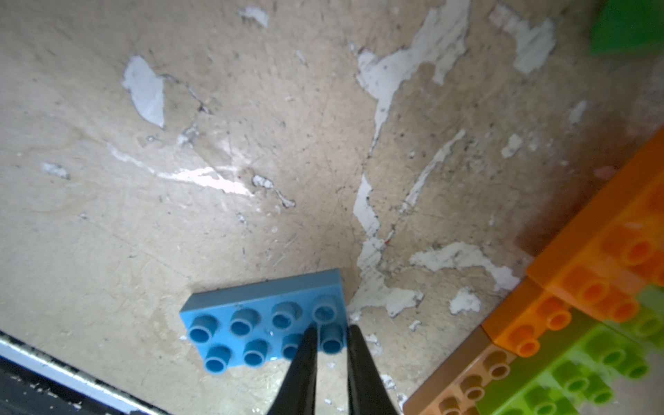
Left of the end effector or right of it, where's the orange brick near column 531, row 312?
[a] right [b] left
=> [a]
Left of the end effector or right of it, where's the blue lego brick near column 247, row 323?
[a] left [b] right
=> [a]
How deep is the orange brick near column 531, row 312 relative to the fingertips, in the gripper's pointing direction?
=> 6 millimeters
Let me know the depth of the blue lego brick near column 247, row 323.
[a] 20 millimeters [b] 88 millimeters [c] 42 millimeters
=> [b]
